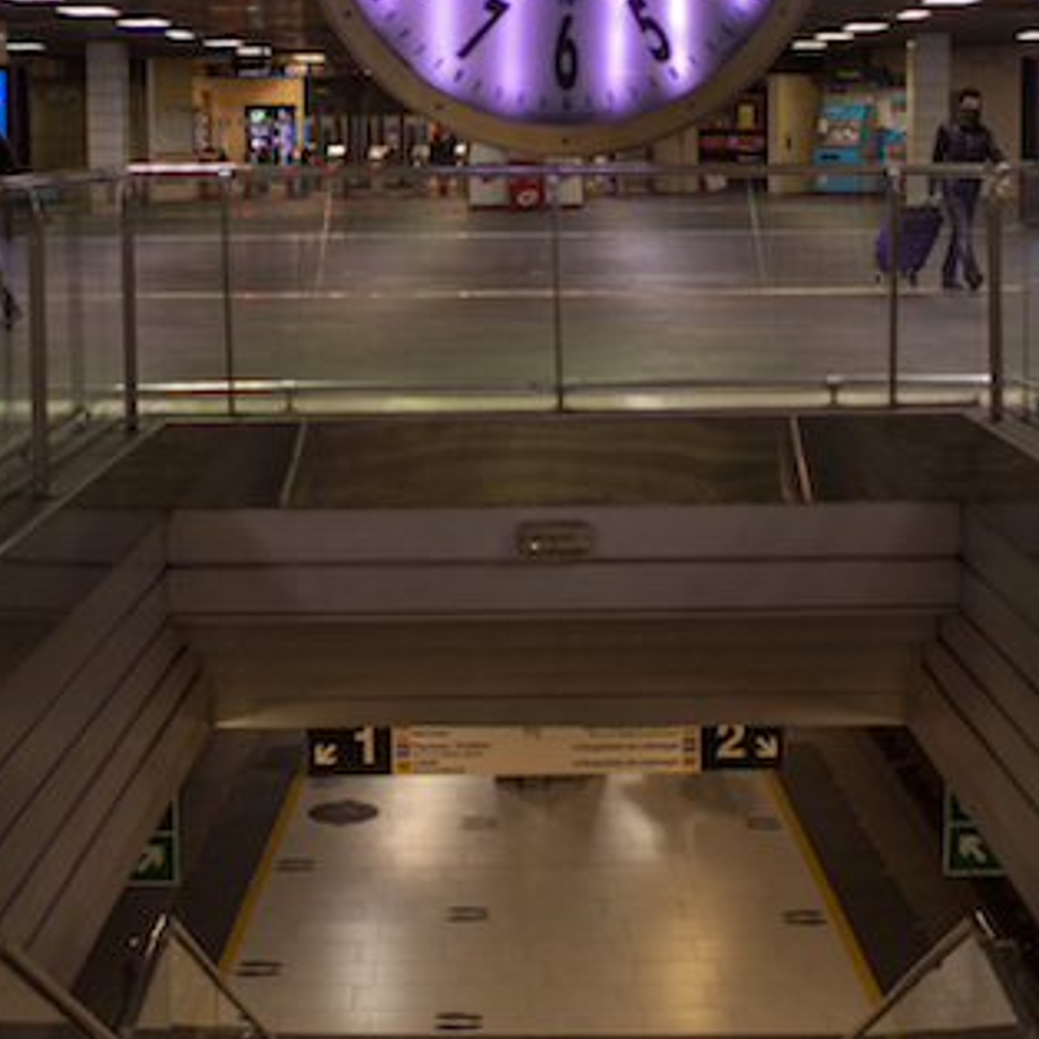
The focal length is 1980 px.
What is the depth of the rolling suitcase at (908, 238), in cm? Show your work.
Edges: (929, 203), (904, 278)
Actual size ≈ 33.7 cm
Size in the image = sqrt((929 - 904)^2 + (278 - 203)^2) = 79 px
Depth = focal length * actual size / size in the image = 1980 * 33.7 / 79 = 844.6 cm
